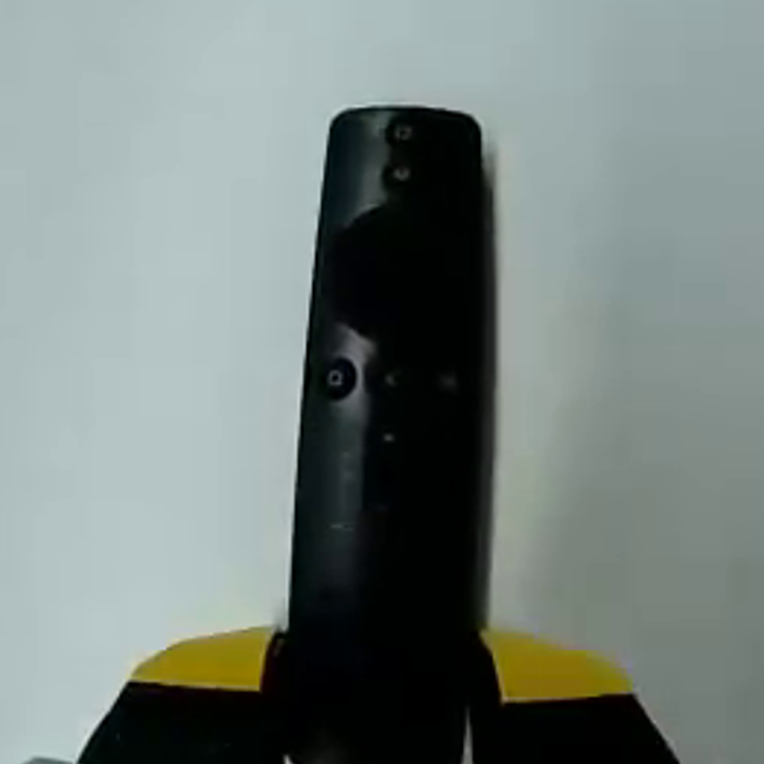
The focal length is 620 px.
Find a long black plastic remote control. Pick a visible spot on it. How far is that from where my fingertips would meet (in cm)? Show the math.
Where the fingertips would meet: at (373, 564), depth ~ 12.4 cm
Long black plastic remote control: at (374, 663), depth ~ 10.1 cm
Ahead = object depth - fingertip depth = 10.1 - 12.4 = -2.3 cm
Right of the fingertips ~ 0.1 cm
Down from the fingertips ~ 1.1 cm
Total distance = sqrt(ahead**2 + right**2 + down**2) = sqrt((-2.3)**2 + 0.1**2 + 1.1**2) = 2.6 cm
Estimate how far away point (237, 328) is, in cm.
14.3
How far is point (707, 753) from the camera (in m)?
0.11
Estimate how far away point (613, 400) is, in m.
0.14
